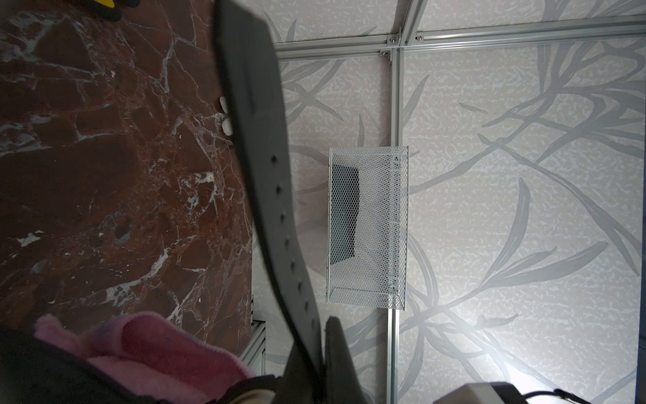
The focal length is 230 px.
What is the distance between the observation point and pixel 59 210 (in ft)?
0.651

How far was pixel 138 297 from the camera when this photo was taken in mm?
274

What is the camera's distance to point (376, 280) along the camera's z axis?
59.9cm

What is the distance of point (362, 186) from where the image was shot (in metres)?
0.596

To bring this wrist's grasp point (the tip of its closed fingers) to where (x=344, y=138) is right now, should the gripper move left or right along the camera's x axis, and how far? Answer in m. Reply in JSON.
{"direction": "right", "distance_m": 0.063}

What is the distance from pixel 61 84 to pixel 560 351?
3.300ft

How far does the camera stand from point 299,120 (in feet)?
2.147

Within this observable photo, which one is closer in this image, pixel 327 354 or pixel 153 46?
pixel 327 354

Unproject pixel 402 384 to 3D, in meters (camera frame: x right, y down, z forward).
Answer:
(0.222, 0.469, 0.619)

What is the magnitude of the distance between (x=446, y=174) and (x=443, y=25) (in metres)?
0.342

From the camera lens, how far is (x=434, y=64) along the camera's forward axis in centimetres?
60.0

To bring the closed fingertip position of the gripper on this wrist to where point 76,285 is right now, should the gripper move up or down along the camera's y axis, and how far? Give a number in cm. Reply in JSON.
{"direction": "down", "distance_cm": 2.4}

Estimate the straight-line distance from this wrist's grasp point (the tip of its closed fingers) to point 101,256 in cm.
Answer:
26.5

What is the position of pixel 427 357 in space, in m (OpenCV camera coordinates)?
(0.284, 0.395, 0.609)

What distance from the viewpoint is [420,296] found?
24.07 inches

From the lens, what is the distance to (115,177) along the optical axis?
24.5cm

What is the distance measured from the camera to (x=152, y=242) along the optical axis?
0.292 meters

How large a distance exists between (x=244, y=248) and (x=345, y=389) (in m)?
0.519

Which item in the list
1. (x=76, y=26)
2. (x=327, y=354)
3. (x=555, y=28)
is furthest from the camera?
(x=555, y=28)

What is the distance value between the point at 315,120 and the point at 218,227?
38.5 centimetres

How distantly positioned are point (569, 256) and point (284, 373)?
0.800m

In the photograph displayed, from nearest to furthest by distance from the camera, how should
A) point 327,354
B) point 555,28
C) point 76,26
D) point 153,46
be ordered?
1. point 327,354
2. point 76,26
3. point 153,46
4. point 555,28

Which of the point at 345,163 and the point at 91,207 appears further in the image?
the point at 345,163

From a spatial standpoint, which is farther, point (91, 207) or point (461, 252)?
point (461, 252)

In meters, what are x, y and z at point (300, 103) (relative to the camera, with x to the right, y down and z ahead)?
(-0.059, -0.264, 0.653)

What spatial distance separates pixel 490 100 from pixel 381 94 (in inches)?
10.82

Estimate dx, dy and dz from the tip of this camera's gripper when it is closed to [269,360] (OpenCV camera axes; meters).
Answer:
(-0.156, 0.393, 0.580)
